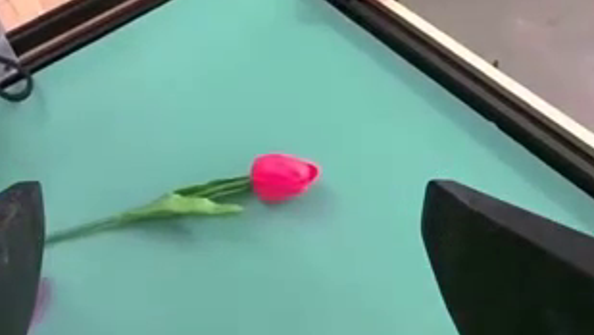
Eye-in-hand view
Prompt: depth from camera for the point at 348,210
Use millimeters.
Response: 457 millimetres

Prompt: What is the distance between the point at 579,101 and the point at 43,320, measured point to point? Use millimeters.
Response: 1477 millimetres

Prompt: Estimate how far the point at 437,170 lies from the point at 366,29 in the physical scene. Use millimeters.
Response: 158 millimetres

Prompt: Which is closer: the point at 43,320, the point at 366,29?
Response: the point at 43,320

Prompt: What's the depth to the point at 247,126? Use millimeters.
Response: 511 millimetres

